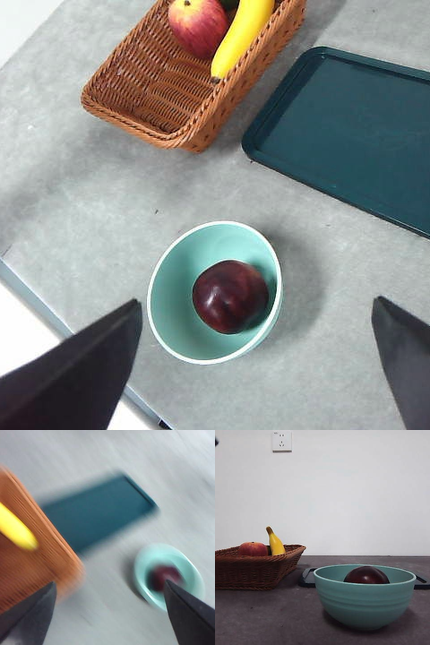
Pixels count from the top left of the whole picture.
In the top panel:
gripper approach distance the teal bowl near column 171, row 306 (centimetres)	19.7
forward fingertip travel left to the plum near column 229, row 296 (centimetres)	16.6
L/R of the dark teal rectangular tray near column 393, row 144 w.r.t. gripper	right
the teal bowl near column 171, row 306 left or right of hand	left
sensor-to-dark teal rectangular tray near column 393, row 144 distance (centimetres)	39.6
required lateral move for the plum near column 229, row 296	left
